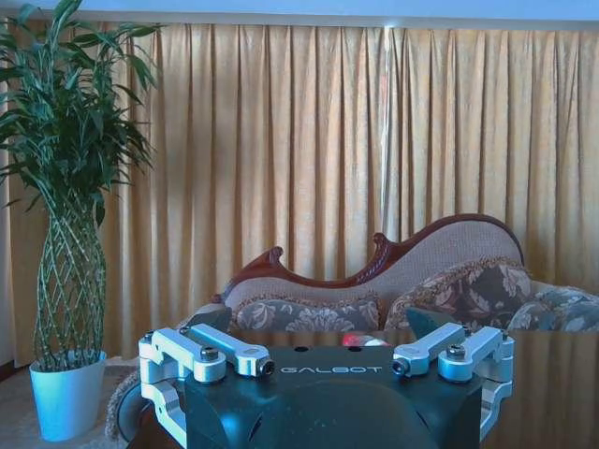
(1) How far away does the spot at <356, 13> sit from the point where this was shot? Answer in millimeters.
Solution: Somewhere near 2228 mm.
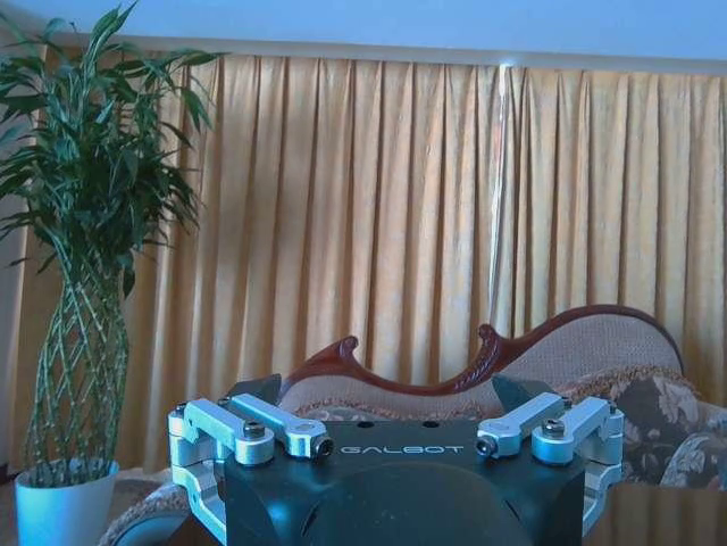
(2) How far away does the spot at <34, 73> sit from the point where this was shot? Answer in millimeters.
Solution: Somewhere near 1620 mm.
